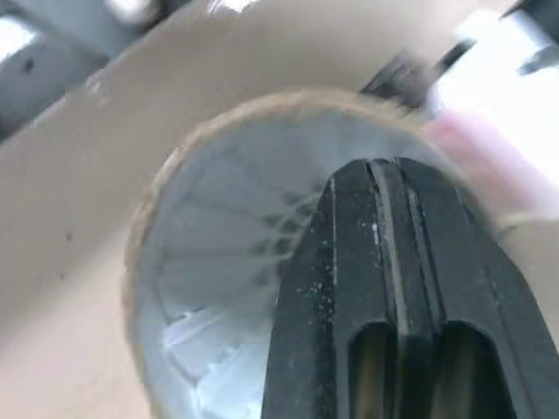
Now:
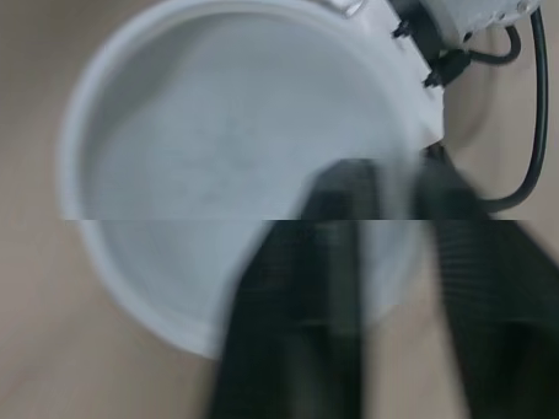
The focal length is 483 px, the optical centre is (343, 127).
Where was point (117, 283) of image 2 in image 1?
moved
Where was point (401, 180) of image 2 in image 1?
moved
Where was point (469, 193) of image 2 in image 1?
on the gripper
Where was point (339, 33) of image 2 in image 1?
moved
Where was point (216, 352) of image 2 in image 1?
on the gripper
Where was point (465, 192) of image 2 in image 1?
on the gripper
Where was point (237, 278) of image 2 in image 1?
on the gripper
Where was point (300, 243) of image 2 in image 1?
on the gripper
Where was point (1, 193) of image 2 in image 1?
out of view
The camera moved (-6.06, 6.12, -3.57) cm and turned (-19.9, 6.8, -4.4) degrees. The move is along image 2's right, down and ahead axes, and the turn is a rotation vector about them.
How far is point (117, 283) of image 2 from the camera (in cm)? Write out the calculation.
In image 1: it moved, so can't triangulate
Depth ≈ 9.1 cm
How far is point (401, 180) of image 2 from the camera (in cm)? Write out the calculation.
In image 1: it moved, so can't triangulate
Depth ≈ 10.0 cm
